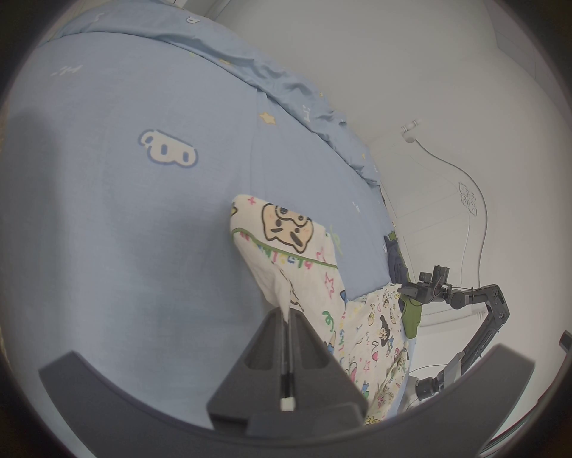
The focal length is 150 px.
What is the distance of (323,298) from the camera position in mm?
137

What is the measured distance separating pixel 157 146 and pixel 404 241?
1188 millimetres

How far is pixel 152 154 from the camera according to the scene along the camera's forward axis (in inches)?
3.55

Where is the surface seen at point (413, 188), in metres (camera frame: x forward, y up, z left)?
(0.850, 0.281, -0.874)

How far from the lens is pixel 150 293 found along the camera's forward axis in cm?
6.6

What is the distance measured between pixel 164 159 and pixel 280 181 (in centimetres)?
13.0

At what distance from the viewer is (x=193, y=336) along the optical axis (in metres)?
0.073

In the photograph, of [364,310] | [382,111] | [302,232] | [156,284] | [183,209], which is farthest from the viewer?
[382,111]

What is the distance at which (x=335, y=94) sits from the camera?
110.6 centimetres

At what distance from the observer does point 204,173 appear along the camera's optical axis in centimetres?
12.0

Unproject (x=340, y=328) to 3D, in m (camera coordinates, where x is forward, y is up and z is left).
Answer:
(0.148, -0.110, -0.061)

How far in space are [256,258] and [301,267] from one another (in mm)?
42

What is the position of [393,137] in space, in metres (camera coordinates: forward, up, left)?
(0.978, 0.735, -0.866)

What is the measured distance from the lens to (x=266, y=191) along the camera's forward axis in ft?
0.548

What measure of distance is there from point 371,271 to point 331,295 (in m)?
0.230

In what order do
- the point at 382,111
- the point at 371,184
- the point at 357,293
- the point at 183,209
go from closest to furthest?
1. the point at 183,209
2. the point at 357,293
3. the point at 371,184
4. the point at 382,111

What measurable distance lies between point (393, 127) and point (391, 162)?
363mm

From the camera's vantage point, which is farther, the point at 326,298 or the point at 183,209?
the point at 326,298

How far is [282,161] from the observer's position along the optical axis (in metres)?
0.214

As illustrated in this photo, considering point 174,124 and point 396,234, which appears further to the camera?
point 396,234

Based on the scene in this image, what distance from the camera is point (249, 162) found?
6.49 inches

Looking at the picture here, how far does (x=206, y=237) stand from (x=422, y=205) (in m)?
1.188

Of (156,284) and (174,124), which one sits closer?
(156,284)
